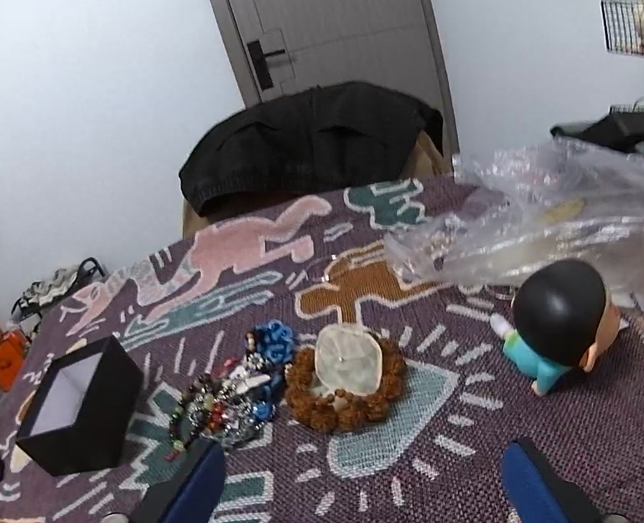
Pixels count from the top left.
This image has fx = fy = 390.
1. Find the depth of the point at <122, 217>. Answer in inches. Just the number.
70.8
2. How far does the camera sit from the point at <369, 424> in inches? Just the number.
9.5
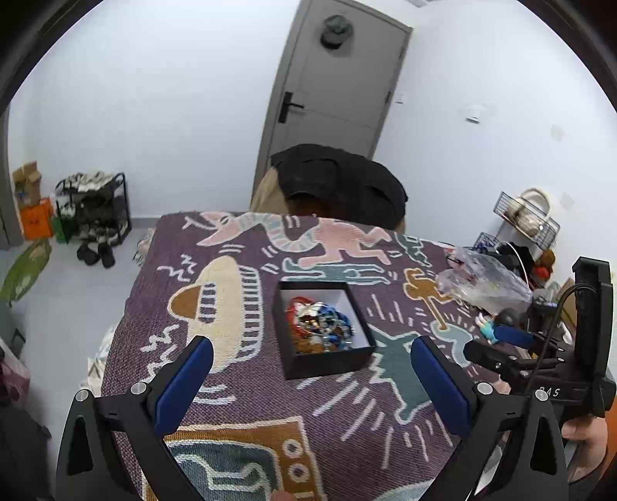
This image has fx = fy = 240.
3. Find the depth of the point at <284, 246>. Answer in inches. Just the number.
19.3
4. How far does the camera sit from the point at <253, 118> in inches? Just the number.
53.1
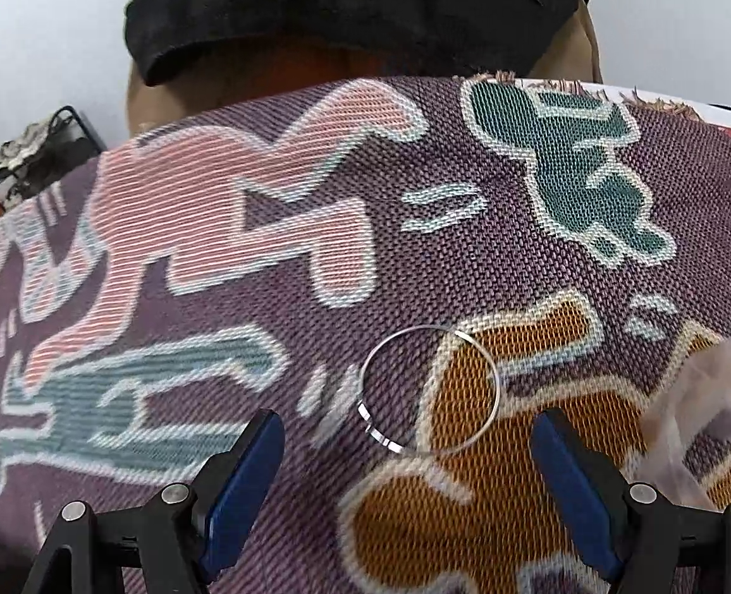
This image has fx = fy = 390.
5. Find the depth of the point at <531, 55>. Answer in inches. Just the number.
10.3
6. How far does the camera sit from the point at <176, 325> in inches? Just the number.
6.7
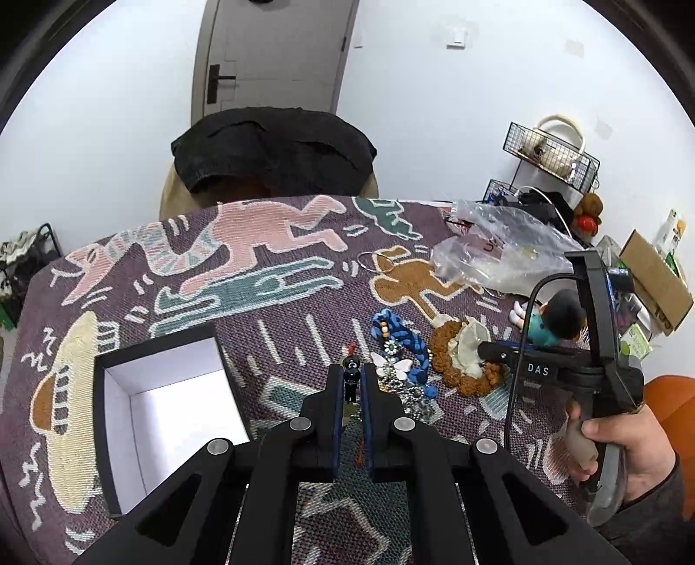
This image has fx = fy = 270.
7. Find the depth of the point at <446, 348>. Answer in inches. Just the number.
9.6
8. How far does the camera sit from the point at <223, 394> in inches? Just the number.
7.4
